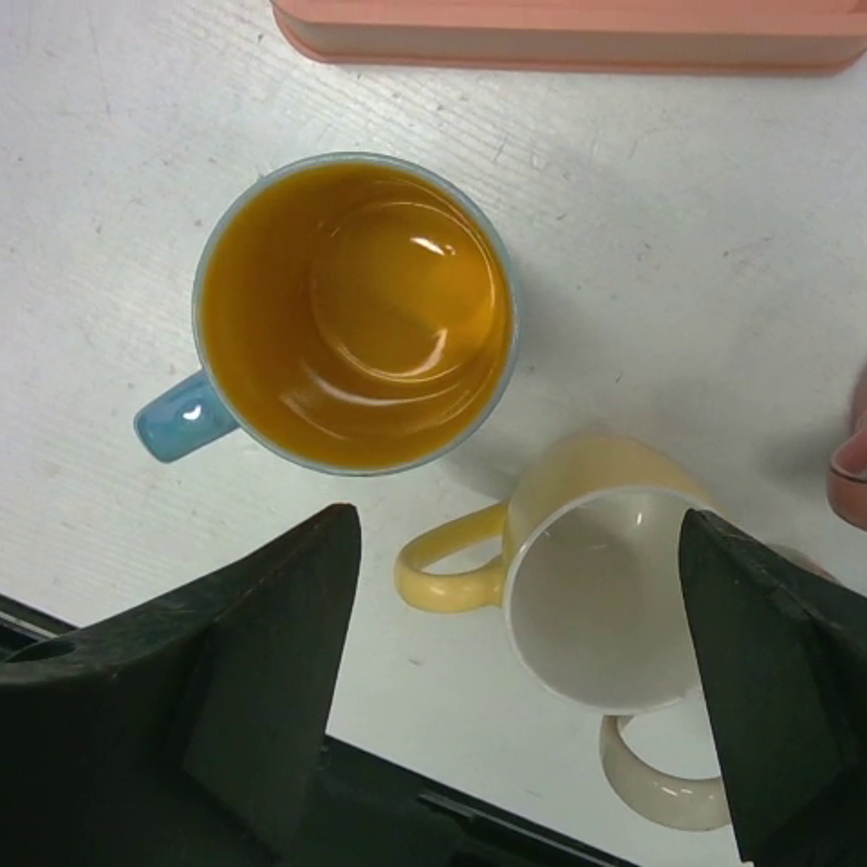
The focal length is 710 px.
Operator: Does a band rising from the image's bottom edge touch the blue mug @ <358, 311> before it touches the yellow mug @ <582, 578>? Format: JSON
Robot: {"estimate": "no"}
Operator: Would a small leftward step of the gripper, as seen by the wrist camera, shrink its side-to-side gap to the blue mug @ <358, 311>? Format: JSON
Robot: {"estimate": "yes"}
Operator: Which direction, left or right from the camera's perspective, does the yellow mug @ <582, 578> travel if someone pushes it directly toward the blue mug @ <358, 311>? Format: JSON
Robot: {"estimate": "left"}
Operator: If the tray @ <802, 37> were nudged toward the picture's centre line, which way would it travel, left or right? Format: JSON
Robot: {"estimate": "left"}
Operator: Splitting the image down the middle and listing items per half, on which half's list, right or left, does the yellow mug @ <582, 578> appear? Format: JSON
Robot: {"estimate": "right"}
